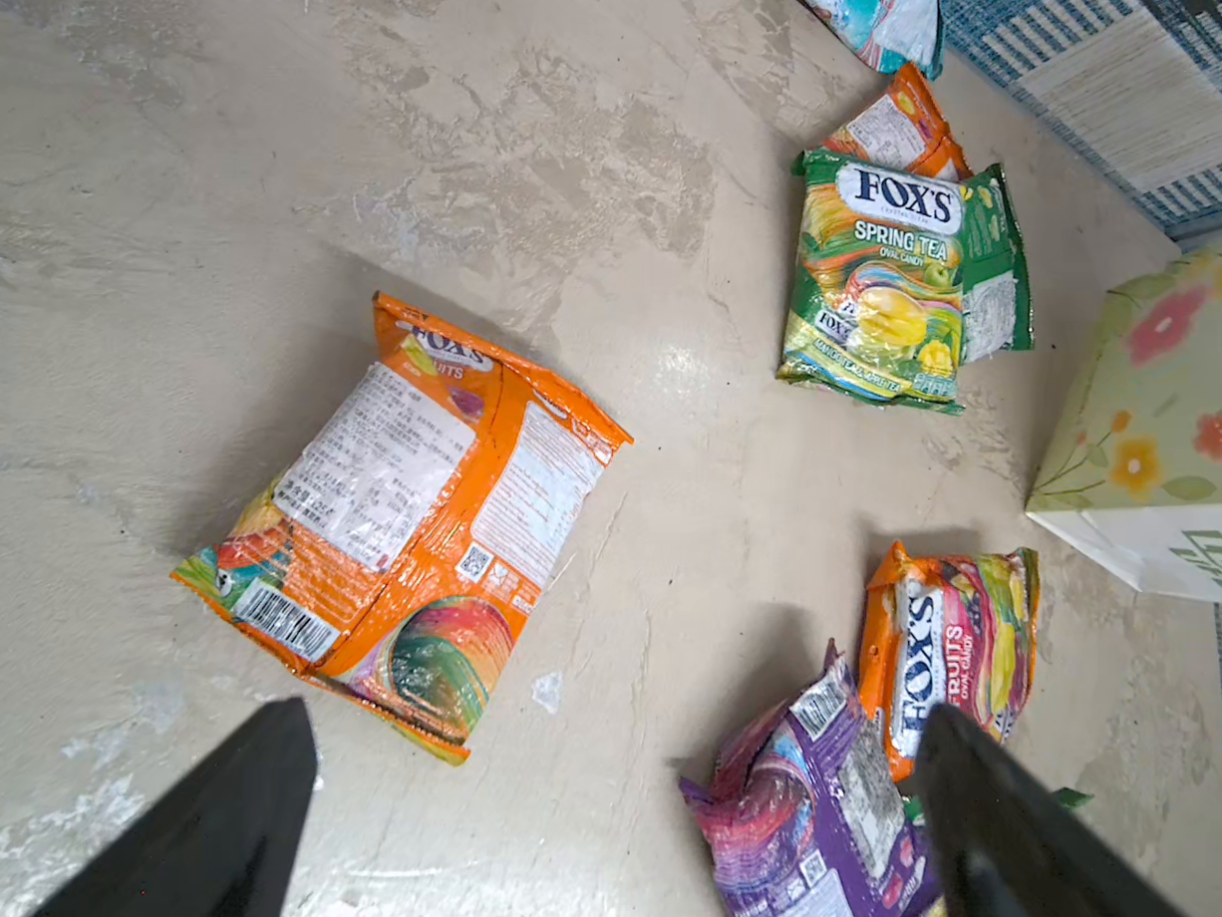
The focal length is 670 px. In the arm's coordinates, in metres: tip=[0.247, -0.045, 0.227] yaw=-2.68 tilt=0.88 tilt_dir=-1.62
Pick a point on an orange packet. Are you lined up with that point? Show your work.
Orange packet: pixel (385, 565)
Where the gripper would land, going straight down: (362, 627)
Gap right in the image ≈ 0.005 m
Gap up in the image ≈ 0.021 m
Image right, in the arm's axes = (cos(yaw), sin(yaw)) = (cos(-2.68), sin(-2.68)) = (-0.895, -0.445)
Image up, in the arm's axes = (-sin(yaw), cos(yaw)) = (0.445, -0.895)
Move = gap right × image right + gap up × image up = 0.005 × (-0.895, -0.445) + 0.021 × (0.445, -0.895) = (0.005, -0.021) m
Goal = tip + move = (0.247, -0.045) + (0.005, -0.021) = (0.252, -0.066) m
Length of the move = √(0.005² + (-0.021)²) = 0.022 m
Lined up (within 0.02 m)? 0.022 ≥ 0.02, so no
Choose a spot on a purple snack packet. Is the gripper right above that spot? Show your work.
Purple snack packet: pixel (823, 877)
Where the gripper would land, going straight down: (362, 627)
Gap right in the image ≈ 0.223 m
Gap up in the image ≈ -0.116 m
Image right, in the arm's axes = (cos(yaw), sin(yaw)) = (cos(-2.68), sin(-2.68)) = (-0.895, -0.445)
Image up, in the arm's axes = (-sin(yaw), cos(yaw)) = (0.445, -0.895)
Move = gap right × image right + gap up × image up = 0.223 × (-0.895, -0.445) + (-0.116) × (0.445, -0.895) = (-0.251, 0.005) m
Goal = tip + move = (0.247, -0.045) + (-0.251, 0.005) = (-0.004, -0.040) m
Length of the move = √((-0.251)² + 0.005²) = 0.251 m
Lined up (within 0.02 m)? 0.251 ≥ 0.02, so no
